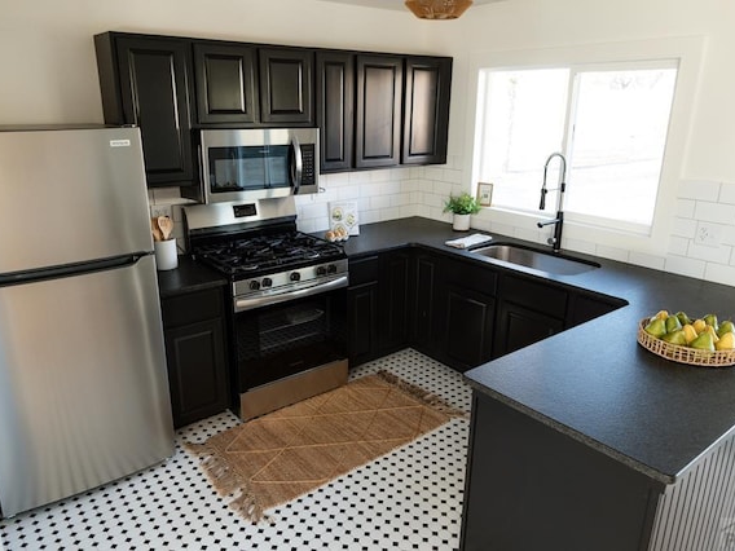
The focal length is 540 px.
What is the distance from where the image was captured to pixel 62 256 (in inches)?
87.8

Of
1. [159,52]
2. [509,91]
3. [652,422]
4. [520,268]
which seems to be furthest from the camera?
[509,91]

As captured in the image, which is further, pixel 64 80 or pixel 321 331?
pixel 321 331

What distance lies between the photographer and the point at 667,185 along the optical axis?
9.79 ft

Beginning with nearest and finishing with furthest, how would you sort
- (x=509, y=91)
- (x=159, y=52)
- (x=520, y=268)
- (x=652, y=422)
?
(x=652, y=422) < (x=159, y=52) < (x=520, y=268) < (x=509, y=91)

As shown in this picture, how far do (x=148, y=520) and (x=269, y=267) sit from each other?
137 cm

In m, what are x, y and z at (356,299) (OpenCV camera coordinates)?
(-0.07, 0.16, 3.58)

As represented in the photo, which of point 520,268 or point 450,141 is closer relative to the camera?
point 520,268

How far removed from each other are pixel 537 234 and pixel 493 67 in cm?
119

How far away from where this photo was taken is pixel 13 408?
2.24 m

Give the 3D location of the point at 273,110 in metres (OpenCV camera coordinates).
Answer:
(-0.56, -0.98, 3.18)

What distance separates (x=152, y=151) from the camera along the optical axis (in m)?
2.79

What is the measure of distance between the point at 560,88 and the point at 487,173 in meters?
0.78

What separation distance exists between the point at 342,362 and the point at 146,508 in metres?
1.43

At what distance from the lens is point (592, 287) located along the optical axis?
2798mm

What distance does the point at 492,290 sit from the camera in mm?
3301

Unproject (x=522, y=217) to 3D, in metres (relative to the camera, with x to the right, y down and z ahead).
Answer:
(1.07, -0.40, 3.75)

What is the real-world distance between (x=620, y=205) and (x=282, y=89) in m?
2.16

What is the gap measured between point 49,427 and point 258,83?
2073 mm

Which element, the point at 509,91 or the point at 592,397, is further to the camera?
the point at 509,91

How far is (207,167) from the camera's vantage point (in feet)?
9.72

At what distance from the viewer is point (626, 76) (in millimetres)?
3163

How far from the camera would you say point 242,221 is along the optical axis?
3.46 meters
